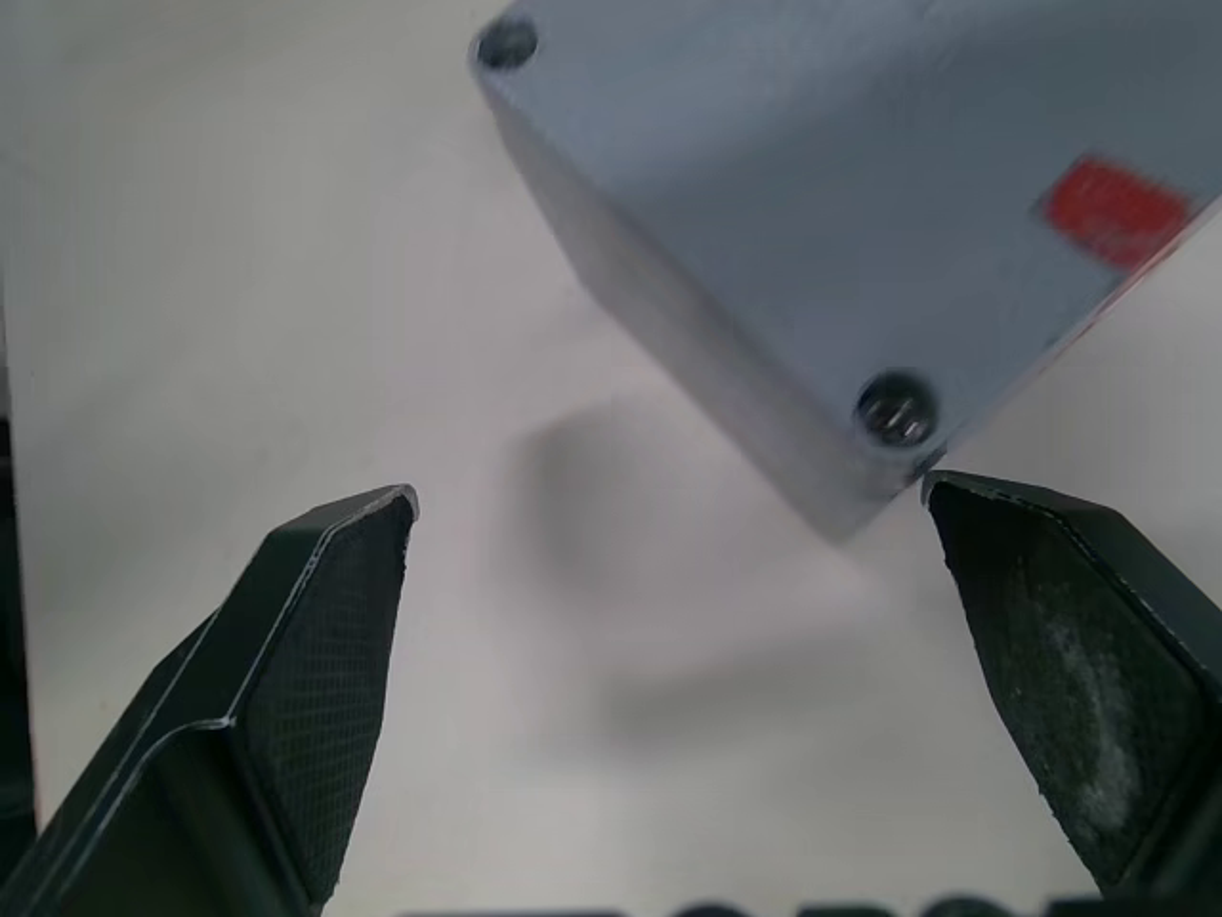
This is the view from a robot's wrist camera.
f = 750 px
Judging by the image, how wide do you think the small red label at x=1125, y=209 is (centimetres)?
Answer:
Roughly 1.3 centimetres.
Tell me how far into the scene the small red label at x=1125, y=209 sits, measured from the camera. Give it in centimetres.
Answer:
Roughly 7.9 centimetres from the viewpoint.
